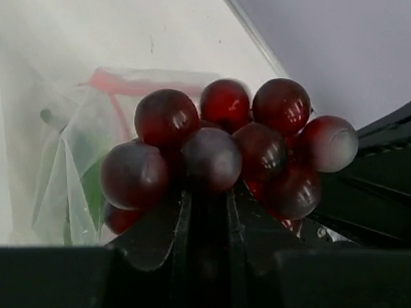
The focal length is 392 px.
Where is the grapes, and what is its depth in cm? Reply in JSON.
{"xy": [226, 146], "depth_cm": 11.6}
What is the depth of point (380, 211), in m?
0.16
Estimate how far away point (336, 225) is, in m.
0.17
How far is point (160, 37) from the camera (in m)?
0.54
